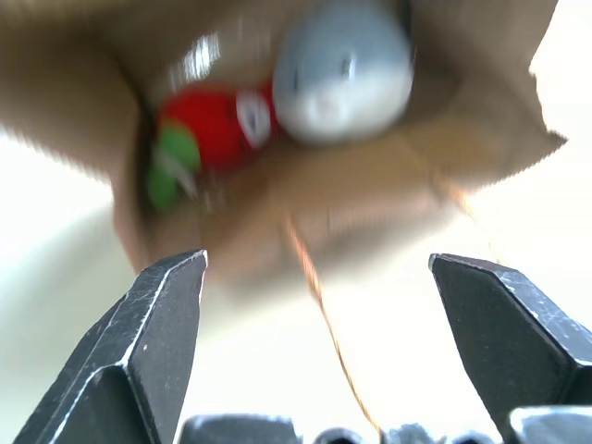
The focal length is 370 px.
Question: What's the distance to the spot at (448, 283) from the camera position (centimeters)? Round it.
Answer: 10 cm.

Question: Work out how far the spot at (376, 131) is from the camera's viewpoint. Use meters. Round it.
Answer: 0.18 m.

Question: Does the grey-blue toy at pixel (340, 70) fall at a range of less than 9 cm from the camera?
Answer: No.

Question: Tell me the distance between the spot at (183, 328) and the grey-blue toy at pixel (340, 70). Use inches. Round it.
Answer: 5 in.

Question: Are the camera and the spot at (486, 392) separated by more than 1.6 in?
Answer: Yes.

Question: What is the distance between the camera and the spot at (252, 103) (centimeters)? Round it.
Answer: 20 cm.

